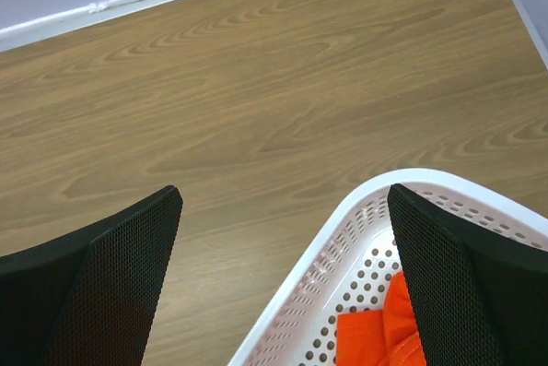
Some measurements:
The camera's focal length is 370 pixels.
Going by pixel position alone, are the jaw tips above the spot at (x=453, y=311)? yes
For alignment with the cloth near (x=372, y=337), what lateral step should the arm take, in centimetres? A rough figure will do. 7 cm to the right
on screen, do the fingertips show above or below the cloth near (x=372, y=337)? above
